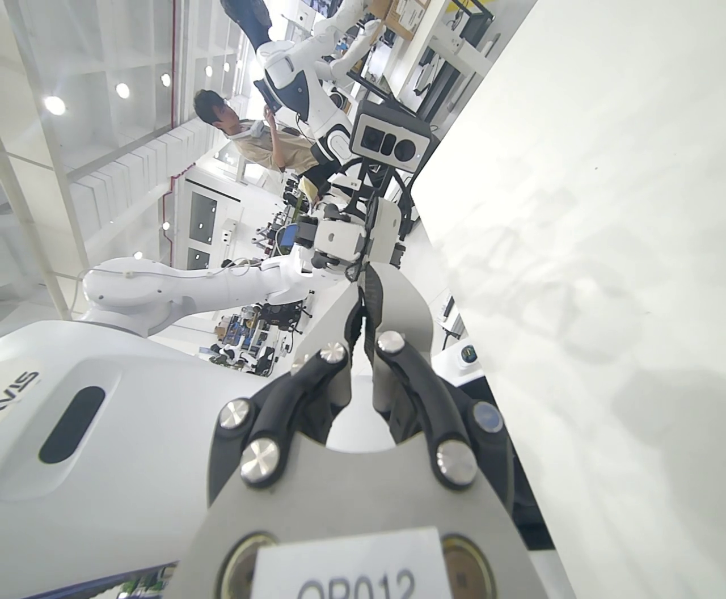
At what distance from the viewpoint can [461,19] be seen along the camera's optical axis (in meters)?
1.89

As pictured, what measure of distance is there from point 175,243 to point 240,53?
3.88 m

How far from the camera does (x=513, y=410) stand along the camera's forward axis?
0.23 m

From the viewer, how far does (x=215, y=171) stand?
16.595 ft

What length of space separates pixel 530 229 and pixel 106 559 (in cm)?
53.8

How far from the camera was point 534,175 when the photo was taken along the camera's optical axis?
0.970ft

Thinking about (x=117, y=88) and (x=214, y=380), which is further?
(x=117, y=88)

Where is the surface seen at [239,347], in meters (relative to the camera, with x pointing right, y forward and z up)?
(-2.209, 4.359, -1.060)

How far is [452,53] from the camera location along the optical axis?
1285mm

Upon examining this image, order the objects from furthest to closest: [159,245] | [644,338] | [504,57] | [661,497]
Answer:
[159,245] → [504,57] → [644,338] → [661,497]

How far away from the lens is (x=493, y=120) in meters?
0.39

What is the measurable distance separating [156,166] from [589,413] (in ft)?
19.61

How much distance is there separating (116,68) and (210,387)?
5.48m

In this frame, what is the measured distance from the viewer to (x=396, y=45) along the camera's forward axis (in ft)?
4.79

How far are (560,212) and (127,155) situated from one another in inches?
225.78

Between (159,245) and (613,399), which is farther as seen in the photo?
(159,245)

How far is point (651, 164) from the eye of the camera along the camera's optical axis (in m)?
0.20

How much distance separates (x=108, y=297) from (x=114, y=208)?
5.26 meters

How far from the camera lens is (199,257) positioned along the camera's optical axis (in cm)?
545.0

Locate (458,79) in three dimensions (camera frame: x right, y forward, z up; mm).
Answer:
(706, 2004, 1615)

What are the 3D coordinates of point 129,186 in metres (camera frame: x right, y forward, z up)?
(-3.843, 4.034, 1.587)

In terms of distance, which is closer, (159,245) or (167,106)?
(167,106)

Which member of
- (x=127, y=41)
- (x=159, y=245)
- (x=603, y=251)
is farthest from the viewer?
(x=159, y=245)
